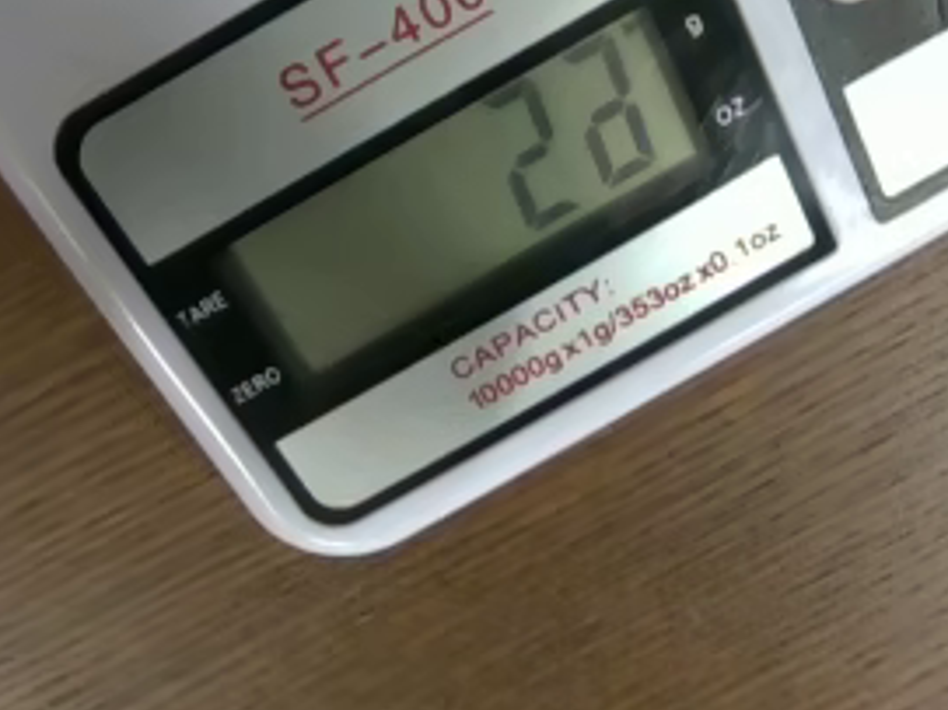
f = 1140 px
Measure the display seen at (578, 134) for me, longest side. 5.0 centimeters
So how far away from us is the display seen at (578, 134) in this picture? 12.1 centimeters
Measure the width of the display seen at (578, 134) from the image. 1.7 centimeters
